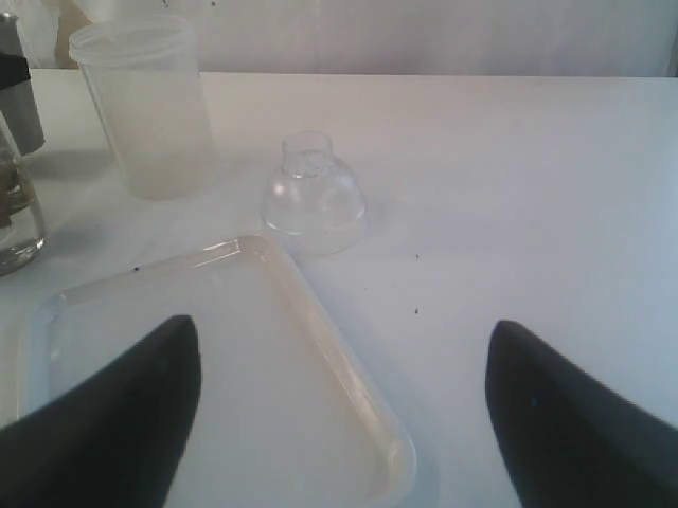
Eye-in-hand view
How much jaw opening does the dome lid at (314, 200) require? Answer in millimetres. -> Roughly 81mm.
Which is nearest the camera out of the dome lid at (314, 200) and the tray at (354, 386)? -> The tray, it seems.
